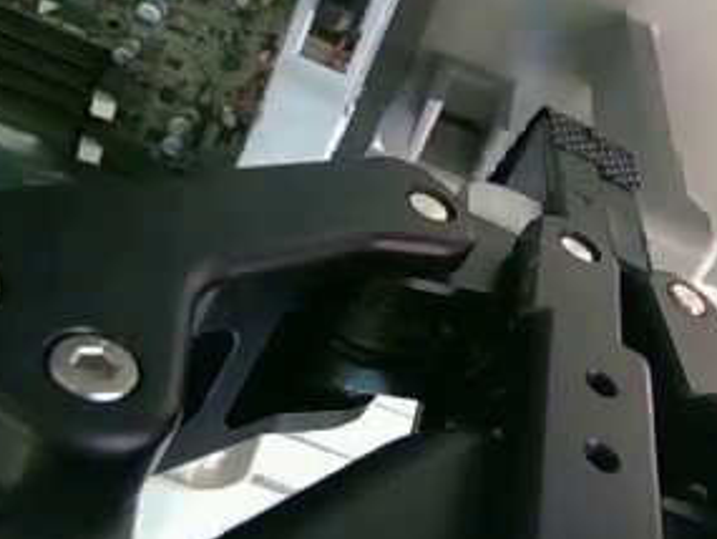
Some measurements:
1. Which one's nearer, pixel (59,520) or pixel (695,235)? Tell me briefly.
Out of pixel (59,520) and pixel (695,235), closest to the camera is pixel (59,520).
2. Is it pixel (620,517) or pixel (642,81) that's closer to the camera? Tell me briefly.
Weighing pixel (620,517) against pixel (642,81) for camera distance, the nearer is pixel (620,517).
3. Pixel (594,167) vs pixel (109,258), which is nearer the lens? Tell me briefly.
Comparing pixel (594,167) and pixel (109,258), the smaller distance from the camera belongs to pixel (109,258).
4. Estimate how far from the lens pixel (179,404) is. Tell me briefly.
The range from the camera to pixel (179,404) is 78 millimeters.
